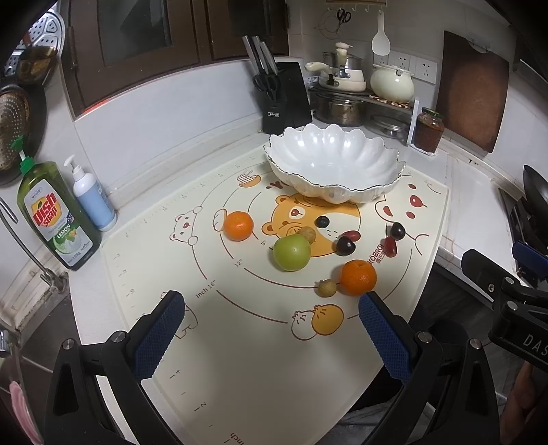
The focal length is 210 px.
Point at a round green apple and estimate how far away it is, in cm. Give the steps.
Pixel: (291, 251)
Edge pixels: (274, 258), (310, 248)
Span in pixels = √((310 − 274)² + (258 − 248)²) = 37 px
Actual span ≈ 4.7 cm
Distance = focal length × actual span ÷ span in pixels = 210 × 4.7 ÷ 37 = 26.7 cm
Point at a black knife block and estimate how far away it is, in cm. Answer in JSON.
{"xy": [291, 110], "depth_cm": 55.2}
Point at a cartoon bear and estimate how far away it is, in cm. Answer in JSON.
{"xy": [181, 233], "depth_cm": 34.4}
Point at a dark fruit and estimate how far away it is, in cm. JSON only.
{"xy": [345, 244], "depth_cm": 27.9}
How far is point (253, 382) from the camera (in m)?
0.186
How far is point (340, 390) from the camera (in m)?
0.171
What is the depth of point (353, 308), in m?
0.236
